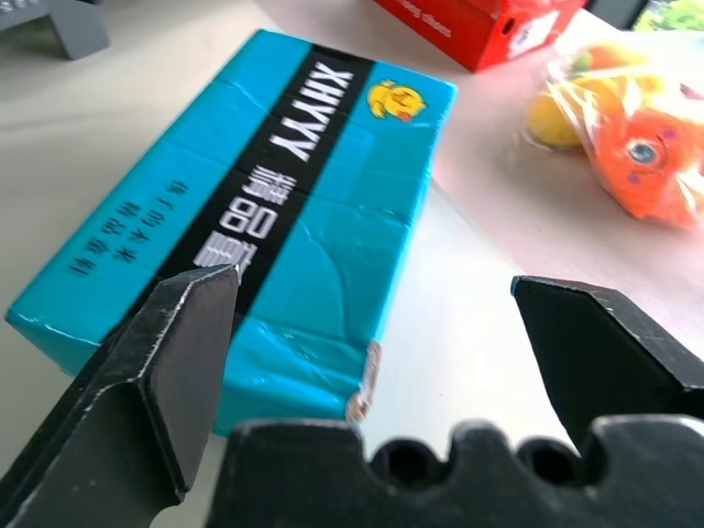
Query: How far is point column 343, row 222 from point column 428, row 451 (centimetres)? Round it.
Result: 11cm
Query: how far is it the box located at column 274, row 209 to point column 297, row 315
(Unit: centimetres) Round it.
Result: 5cm
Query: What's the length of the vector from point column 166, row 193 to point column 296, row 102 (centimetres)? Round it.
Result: 7cm
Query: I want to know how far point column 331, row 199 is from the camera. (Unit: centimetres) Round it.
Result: 17cm
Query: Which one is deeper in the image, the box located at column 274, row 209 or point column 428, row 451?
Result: the box located at column 274, row 209
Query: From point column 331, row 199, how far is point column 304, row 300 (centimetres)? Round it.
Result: 5cm
